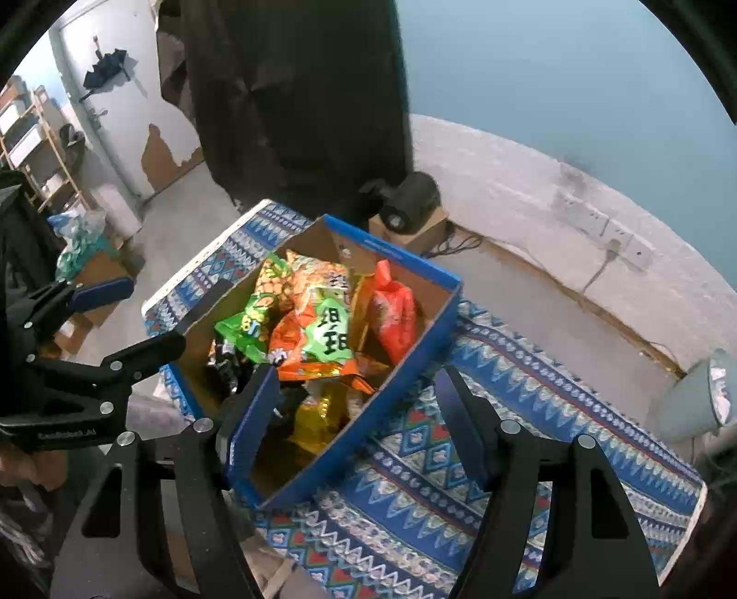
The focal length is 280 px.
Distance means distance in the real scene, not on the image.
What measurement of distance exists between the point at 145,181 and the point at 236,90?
207.6 cm

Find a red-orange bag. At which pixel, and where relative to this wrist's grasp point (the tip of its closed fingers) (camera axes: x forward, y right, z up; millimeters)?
(392, 313), offset (208, 41, 18)

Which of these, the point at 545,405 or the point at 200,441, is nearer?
the point at 200,441

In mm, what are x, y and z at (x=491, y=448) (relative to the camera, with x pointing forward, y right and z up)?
(66, 38, -43)

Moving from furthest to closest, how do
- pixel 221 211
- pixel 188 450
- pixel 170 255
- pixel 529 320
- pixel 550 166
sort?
pixel 221 211, pixel 170 255, pixel 529 320, pixel 550 166, pixel 188 450

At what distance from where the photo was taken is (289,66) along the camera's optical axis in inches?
17.44

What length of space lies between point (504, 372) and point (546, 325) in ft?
1.897

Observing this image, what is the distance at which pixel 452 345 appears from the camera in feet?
1.187

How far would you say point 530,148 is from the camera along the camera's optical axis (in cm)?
57.0

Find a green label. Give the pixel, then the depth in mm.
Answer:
(330, 327), 234 mm

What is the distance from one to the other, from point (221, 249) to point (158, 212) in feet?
5.454

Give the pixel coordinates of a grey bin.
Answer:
(691, 406)

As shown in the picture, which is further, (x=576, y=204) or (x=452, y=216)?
(x=452, y=216)

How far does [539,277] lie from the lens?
823 mm

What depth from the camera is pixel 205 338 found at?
33.5cm

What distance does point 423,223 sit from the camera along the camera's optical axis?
0.890 meters

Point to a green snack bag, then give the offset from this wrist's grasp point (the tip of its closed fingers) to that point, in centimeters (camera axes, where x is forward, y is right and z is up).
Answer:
(249, 322), offset (19.8, -13.1, 0.7)

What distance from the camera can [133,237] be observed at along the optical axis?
4.982 feet

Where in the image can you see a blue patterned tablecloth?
(507, 415)

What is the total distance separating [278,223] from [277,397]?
51.2cm

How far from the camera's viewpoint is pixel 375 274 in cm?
35.7

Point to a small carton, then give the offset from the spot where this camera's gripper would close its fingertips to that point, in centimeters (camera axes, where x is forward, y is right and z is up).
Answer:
(420, 237), offset (75.4, 20.2, 23.1)

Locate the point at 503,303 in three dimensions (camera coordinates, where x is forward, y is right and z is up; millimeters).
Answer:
(812, 462, -16)
